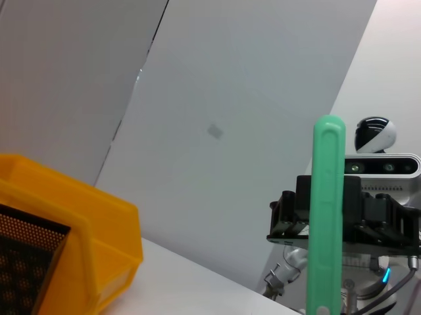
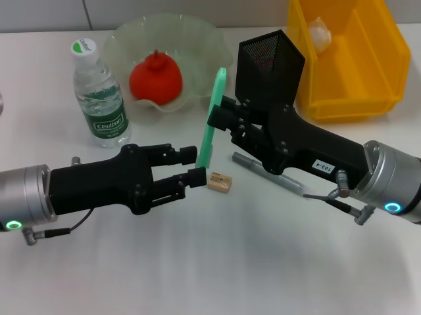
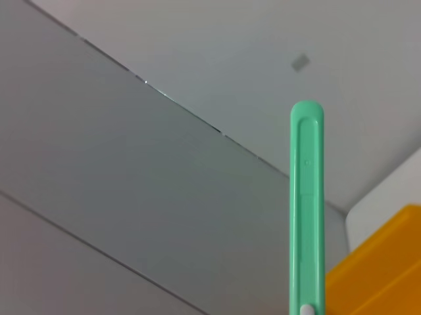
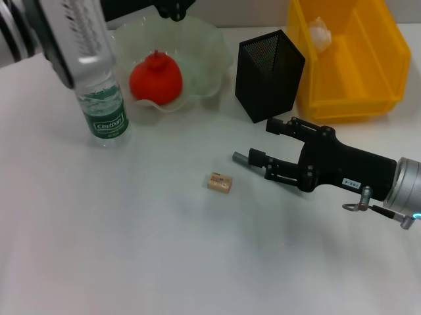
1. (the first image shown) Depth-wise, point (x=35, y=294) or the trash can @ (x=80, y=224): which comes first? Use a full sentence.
Comparing point (x=35, y=294) and the trash can @ (x=80, y=224), the smaller distance from the camera belongs to point (x=35, y=294).
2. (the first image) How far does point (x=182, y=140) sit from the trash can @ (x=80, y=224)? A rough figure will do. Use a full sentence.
A string stretched from the trash can @ (x=80, y=224) to point (x=182, y=140) would measure 48 cm.
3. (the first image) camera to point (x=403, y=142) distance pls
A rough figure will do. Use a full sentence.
From where the picture was taken, point (x=403, y=142) is about 242 cm away.
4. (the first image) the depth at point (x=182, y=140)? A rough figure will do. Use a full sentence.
Point (x=182, y=140) is at a depth of 84 cm.
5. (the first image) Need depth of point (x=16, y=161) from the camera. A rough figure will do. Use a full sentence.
The distance from the camera to point (x=16, y=161) is 54 cm.
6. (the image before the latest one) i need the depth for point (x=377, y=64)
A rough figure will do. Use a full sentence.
The distance from the camera to point (x=377, y=64) is 69 cm.
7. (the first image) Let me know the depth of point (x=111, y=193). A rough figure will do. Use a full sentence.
Point (x=111, y=193) sits 86 cm from the camera.
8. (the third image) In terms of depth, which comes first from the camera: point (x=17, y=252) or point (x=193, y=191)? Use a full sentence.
Checking point (x=17, y=252) against point (x=193, y=191), the one with less depth is point (x=17, y=252).
